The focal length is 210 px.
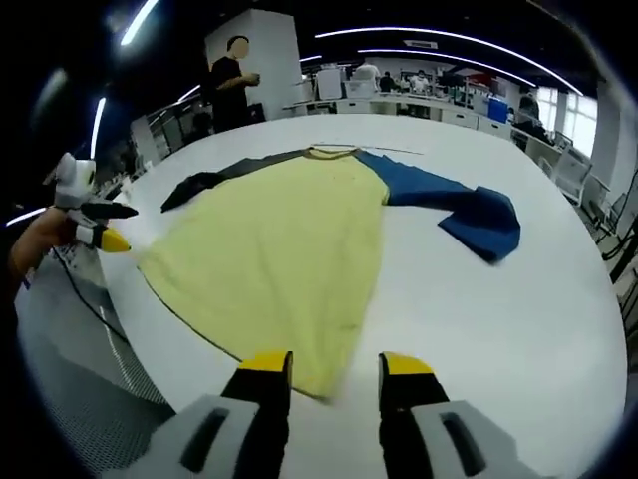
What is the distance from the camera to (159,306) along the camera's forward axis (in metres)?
0.179

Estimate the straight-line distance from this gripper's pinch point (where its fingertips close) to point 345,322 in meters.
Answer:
0.026

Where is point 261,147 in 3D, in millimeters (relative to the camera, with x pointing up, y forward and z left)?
(346, 587, 220)

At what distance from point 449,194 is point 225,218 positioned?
1.063 ft

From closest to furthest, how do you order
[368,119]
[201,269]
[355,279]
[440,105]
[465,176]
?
[355,279] < [201,269] < [465,176] < [368,119] < [440,105]

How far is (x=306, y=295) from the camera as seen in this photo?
0.577ft

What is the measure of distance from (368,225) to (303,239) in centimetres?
7.4

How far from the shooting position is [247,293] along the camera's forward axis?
18.2 centimetres

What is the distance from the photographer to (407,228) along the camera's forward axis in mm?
230

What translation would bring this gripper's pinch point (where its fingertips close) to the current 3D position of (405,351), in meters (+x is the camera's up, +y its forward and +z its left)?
(-0.015, 0.006, -0.043)

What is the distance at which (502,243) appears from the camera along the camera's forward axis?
0.628ft

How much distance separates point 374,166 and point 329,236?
0.667ft

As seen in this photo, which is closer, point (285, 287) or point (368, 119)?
point (285, 287)

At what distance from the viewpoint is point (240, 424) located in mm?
44

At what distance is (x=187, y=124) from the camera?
3.763 metres

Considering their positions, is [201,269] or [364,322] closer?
[364,322]

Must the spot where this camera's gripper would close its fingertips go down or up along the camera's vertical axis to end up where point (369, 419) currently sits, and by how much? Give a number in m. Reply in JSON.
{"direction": "down", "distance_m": 0.050}

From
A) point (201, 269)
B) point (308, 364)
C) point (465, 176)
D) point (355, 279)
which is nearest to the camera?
point (308, 364)

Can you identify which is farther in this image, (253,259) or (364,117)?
(364,117)

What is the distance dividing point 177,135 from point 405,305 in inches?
251.96

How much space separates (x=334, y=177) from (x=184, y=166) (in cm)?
75.3

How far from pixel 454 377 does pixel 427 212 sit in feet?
0.667

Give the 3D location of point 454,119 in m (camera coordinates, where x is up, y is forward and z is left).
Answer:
(1.371, 1.526, -1.254)

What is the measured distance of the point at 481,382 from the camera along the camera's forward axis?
101 millimetres

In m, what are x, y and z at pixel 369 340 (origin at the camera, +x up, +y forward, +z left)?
(-0.063, 0.143, -0.029)

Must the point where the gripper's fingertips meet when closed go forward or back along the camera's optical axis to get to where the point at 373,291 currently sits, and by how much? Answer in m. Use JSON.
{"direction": "forward", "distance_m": 0.046}

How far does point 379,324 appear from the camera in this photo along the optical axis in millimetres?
152
